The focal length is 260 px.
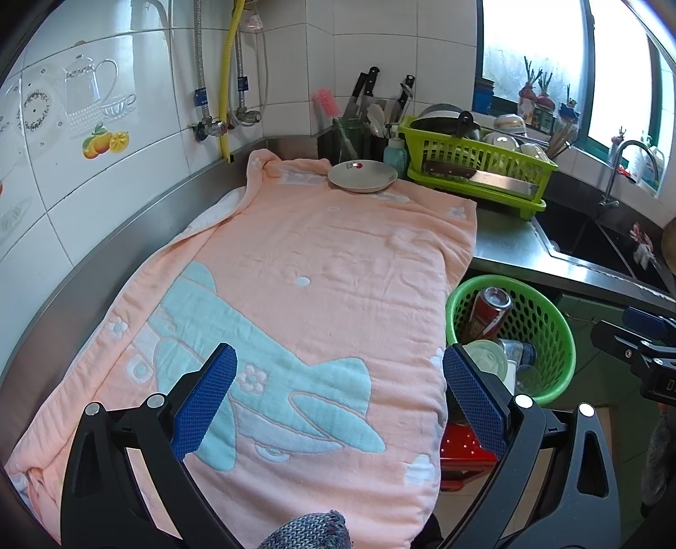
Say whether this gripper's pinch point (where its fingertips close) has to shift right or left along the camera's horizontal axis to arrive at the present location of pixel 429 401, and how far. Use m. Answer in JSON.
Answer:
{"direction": "right", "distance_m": 0.099}

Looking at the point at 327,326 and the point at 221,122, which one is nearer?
the point at 327,326

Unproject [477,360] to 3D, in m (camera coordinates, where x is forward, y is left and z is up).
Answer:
(0.376, -0.231, -0.147)

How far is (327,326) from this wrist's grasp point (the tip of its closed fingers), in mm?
205

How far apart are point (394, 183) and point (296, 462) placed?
0.629 metres

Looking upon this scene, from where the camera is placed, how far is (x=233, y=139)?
585 mm

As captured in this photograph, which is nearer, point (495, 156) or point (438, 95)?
point (495, 156)

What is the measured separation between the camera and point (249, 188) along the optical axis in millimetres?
583

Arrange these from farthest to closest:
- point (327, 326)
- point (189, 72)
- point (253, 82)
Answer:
point (253, 82) → point (189, 72) → point (327, 326)

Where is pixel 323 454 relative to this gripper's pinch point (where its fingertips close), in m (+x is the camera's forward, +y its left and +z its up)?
(0.080, 0.016, -0.143)

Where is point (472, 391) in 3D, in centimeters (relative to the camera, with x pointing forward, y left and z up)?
(7.9, -4.8, -4.3)

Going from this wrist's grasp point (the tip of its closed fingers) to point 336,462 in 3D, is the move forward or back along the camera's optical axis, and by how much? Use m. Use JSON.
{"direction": "forward", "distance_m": 0.073}

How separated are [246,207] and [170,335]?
0.359 m

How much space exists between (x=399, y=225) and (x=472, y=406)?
45.4cm

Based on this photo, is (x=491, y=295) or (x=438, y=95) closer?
(x=491, y=295)

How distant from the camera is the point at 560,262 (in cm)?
43.6

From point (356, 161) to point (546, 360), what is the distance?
702mm

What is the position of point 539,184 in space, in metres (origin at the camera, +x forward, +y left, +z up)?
(0.487, -0.502, 0.222)

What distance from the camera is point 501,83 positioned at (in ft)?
2.031

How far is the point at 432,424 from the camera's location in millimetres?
231

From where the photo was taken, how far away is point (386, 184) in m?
0.610

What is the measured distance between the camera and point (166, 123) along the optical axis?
1.210ft

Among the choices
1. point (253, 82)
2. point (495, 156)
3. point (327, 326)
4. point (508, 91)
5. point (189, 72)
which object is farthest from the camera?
point (508, 91)

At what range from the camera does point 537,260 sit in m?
0.441

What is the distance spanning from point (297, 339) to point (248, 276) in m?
0.149

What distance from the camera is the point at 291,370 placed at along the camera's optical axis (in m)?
0.282

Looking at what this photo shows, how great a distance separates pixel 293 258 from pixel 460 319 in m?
0.344
